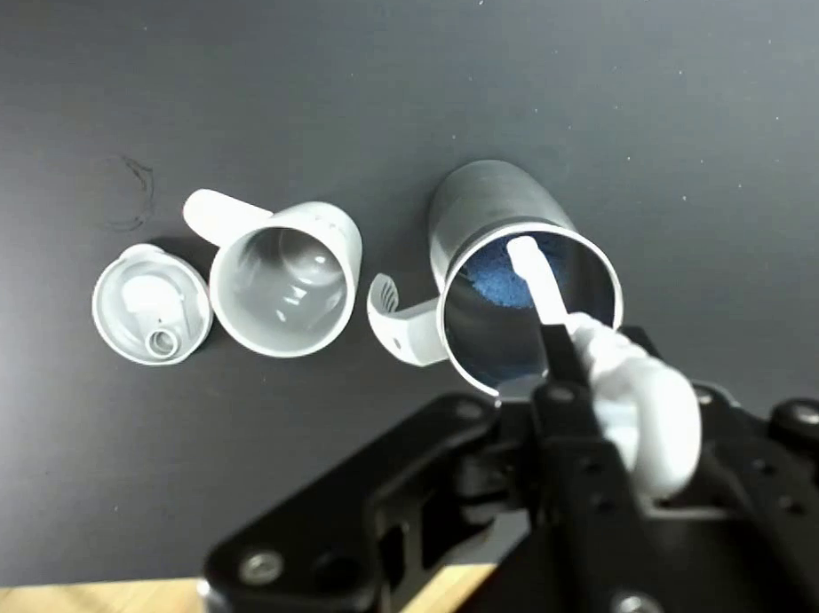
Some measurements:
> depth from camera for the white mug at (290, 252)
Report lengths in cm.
50.3 centimetres
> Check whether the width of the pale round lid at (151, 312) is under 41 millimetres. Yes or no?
No
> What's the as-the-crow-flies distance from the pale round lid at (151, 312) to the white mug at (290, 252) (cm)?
11.6 centimetres
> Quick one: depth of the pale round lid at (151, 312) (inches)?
19.8 inches
